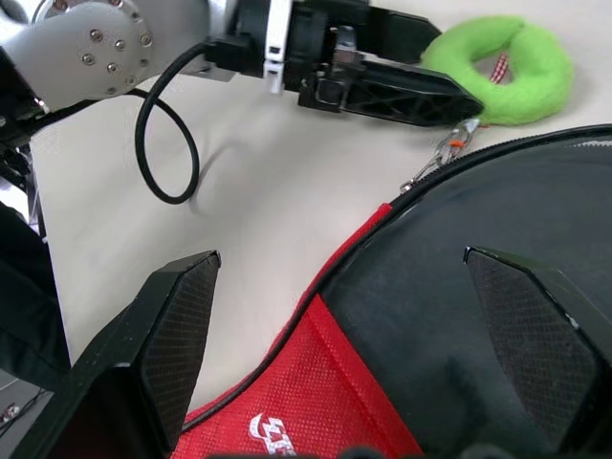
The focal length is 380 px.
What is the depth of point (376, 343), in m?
0.156
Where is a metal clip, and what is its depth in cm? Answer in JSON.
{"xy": [449, 148], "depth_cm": 20.9}
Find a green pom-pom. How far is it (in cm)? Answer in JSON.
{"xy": [538, 91], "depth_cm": 19.5}
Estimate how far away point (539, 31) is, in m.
0.206
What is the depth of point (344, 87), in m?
0.203
